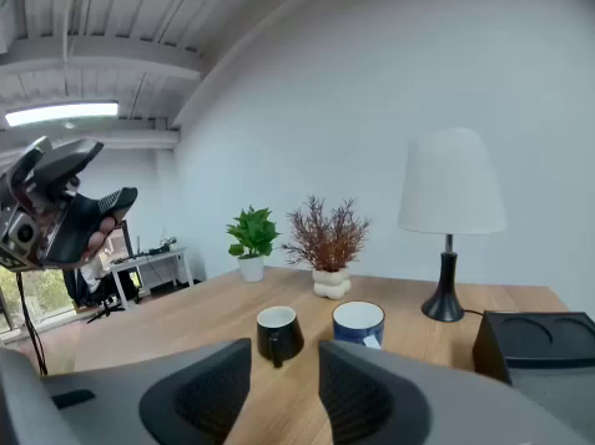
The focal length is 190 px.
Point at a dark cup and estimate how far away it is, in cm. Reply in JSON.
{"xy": [277, 335], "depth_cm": 28.0}
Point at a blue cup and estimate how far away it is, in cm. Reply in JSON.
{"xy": [357, 322], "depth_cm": 27.1}
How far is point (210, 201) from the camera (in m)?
2.095
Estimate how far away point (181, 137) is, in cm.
247.0
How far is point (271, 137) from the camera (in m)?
1.260
